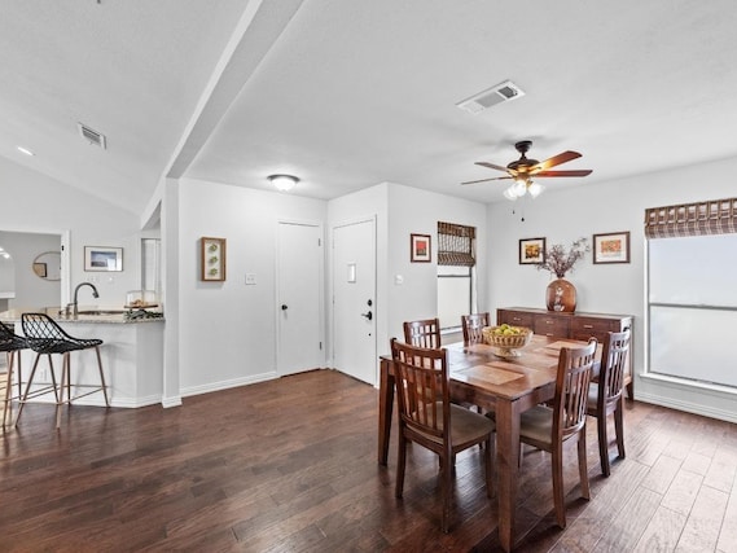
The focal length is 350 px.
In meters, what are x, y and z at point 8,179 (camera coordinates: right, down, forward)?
(-5.40, -1.46, 5.33)

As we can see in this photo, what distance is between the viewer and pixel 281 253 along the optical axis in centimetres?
456

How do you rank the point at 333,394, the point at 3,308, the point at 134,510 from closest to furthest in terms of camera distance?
the point at 134,510, the point at 333,394, the point at 3,308

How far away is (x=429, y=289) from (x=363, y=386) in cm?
145

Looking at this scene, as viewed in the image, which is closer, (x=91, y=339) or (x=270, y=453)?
(x=270, y=453)

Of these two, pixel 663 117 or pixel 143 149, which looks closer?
pixel 663 117

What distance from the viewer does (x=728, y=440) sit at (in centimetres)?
283

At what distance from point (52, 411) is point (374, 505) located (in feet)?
11.2

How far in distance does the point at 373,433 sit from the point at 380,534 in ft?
3.83

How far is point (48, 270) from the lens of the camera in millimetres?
6732

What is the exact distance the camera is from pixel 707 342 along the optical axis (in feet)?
11.5

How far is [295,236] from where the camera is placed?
469 cm

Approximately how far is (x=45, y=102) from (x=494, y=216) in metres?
5.03

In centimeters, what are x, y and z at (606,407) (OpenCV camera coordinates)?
(160, 88, 236)

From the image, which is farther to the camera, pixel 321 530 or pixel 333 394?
pixel 333 394

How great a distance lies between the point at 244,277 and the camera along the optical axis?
14.0 ft

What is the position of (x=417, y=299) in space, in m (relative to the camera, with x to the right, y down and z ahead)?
(0.61, 0.29, 4.39)

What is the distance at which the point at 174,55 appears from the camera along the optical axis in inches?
72.6

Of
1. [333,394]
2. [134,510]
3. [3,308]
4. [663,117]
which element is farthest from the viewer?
[3,308]

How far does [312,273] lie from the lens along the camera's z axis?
4829 millimetres

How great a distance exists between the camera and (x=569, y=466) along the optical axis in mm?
2454

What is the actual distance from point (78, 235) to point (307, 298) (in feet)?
13.7

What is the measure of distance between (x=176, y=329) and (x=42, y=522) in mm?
1934
